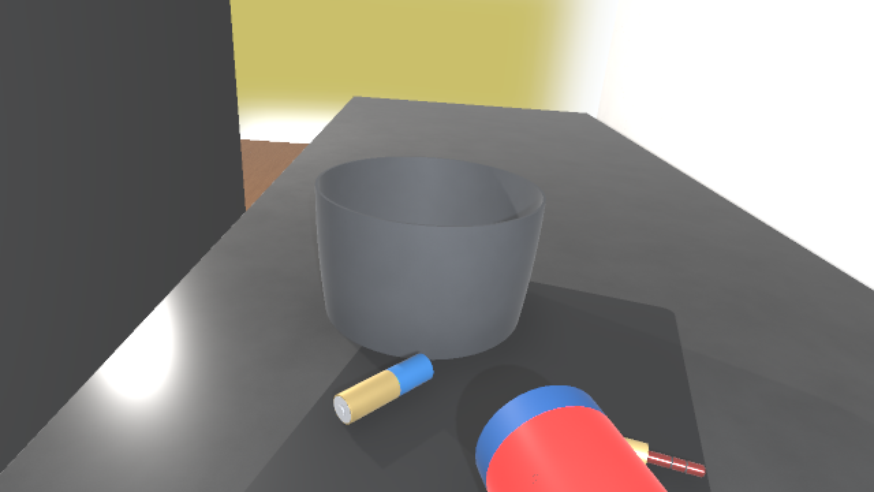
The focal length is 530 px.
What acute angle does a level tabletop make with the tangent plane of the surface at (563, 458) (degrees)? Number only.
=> 24
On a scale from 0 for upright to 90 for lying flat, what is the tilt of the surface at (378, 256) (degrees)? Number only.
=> 2
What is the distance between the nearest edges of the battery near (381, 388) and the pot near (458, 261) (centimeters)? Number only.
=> 1.3
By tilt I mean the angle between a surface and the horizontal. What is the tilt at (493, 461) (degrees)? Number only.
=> 74
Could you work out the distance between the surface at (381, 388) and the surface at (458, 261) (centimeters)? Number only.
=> 9.0
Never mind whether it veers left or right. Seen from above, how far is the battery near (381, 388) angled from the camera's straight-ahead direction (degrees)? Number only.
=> 43
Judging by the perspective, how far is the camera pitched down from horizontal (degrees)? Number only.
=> 23
